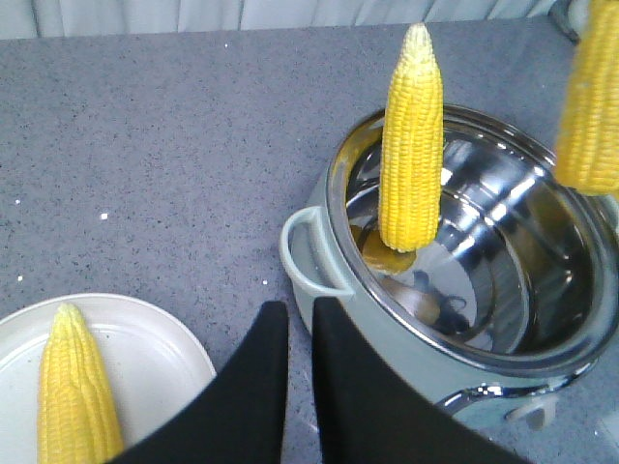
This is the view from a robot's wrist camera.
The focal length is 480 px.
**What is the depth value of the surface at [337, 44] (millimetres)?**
Roughly 668 millimetres.

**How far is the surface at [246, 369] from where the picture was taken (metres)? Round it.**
Roughly 0.08 metres.

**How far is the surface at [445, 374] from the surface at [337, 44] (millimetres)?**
Roughly 496 millimetres.

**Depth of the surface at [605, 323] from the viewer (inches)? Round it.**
Roughly 13 inches.

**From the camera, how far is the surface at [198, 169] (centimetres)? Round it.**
Roughly 49 centimetres.

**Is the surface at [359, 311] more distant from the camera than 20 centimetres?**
Yes.

